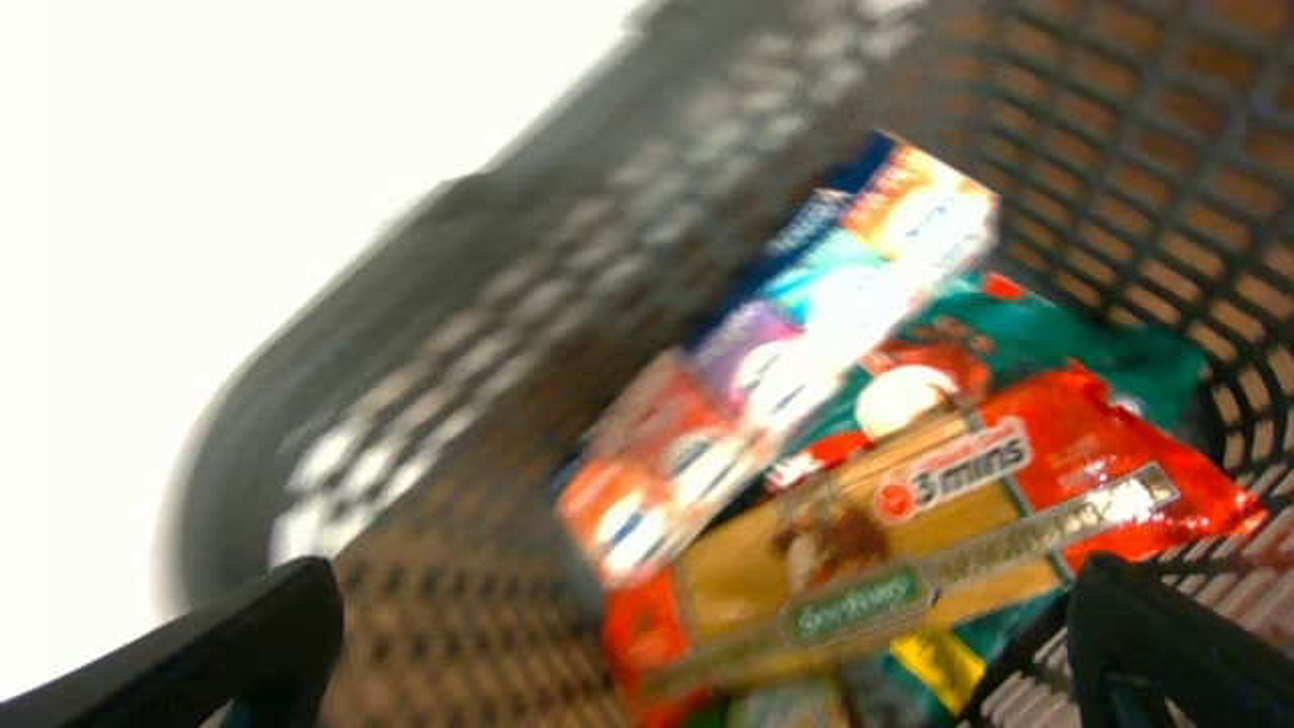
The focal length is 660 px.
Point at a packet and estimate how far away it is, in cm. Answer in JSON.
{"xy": [959, 522], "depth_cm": 30.2}
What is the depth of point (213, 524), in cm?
23.2
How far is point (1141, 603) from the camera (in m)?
0.071
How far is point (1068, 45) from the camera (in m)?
0.281
